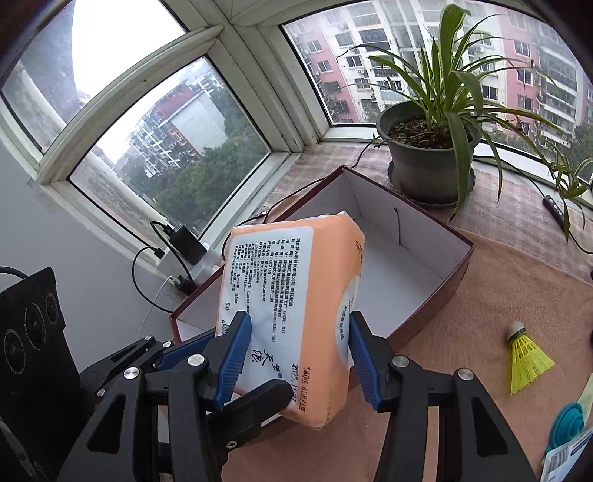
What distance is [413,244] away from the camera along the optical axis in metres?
0.257

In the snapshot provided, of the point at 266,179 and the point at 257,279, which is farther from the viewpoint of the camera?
the point at 266,179

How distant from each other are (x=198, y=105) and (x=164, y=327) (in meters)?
0.436

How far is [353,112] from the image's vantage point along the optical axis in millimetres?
425

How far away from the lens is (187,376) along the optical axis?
64mm

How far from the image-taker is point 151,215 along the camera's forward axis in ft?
1.197

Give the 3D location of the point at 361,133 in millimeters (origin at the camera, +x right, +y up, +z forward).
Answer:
(141, 275, 439)

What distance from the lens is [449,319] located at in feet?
0.709

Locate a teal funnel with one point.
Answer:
(567,426)

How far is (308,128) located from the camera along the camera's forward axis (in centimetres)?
47.1

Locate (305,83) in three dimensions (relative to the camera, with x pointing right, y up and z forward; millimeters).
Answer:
(18, 375, 387)

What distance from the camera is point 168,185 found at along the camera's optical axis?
37.9 centimetres

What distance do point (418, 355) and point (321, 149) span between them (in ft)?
1.521

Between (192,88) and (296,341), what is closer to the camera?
(296,341)

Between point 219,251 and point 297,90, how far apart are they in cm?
37.9

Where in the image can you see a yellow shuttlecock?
(526, 356)

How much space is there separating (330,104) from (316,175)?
0.187 m

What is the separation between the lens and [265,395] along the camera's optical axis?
0.084 metres

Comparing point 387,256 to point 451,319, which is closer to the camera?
point 451,319
